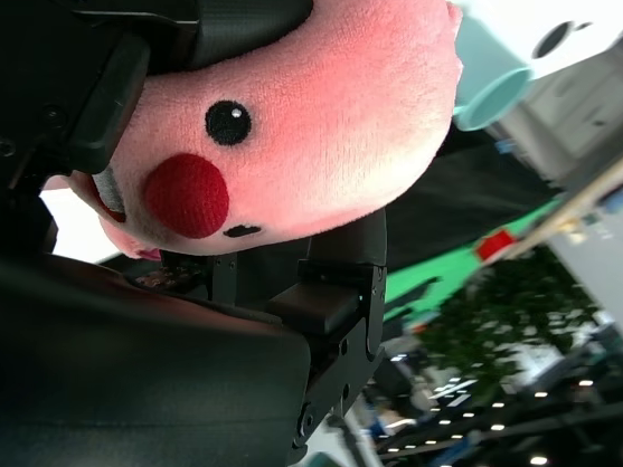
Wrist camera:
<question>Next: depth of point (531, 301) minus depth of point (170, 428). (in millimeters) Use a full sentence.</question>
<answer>With point (170, 428) set to zero depth, point (531, 301) sits at 4277 mm.</answer>
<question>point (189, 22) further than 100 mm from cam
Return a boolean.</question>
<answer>False</answer>
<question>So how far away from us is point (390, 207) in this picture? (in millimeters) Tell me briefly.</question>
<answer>Along the camera's viewing axis, point (390, 207) is 937 mm out.</answer>
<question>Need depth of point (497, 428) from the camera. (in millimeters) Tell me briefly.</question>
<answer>The scene depth at point (497, 428) is 4144 mm.</answer>
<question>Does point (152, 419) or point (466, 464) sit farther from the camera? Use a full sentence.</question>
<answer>Of point (152, 419) and point (466, 464), the one sitting further away is point (466, 464).</answer>
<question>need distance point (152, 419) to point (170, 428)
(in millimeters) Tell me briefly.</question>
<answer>The Euclidean distance from point (152, 419) to point (170, 428) measures 4 mm.</answer>
